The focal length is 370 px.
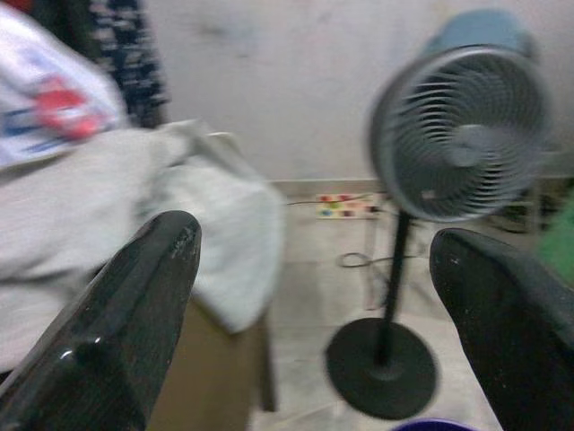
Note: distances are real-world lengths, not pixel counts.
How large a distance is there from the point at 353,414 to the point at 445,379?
0.844 feet

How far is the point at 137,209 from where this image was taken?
0.285m

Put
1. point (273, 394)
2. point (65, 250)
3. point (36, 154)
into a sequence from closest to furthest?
point (65, 250)
point (36, 154)
point (273, 394)

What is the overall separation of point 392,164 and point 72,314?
51.3 cm

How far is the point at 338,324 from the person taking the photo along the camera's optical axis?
108.1cm

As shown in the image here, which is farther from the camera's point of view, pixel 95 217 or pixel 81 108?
pixel 81 108

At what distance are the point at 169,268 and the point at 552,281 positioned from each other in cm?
7.4

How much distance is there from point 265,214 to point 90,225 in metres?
0.180

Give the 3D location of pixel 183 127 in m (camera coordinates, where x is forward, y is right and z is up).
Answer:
(0.371, -0.108, 0.091)

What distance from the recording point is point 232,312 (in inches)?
12.56

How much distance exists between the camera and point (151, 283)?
0.067 m

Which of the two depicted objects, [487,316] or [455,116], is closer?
[487,316]

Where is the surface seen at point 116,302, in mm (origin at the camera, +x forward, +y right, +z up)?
(60, -29, -14)

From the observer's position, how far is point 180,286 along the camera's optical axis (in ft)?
0.281

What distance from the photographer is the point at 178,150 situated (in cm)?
35.6

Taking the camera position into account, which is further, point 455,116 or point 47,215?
point 455,116

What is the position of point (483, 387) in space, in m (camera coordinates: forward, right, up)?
(0.077, 0.041, -0.036)

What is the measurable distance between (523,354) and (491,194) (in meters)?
0.564

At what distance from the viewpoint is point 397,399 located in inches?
34.59

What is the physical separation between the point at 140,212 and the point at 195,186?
5.9cm

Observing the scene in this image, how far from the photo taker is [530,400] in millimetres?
64

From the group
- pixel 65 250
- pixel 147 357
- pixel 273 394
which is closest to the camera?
pixel 147 357

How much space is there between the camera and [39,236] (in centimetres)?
22.3
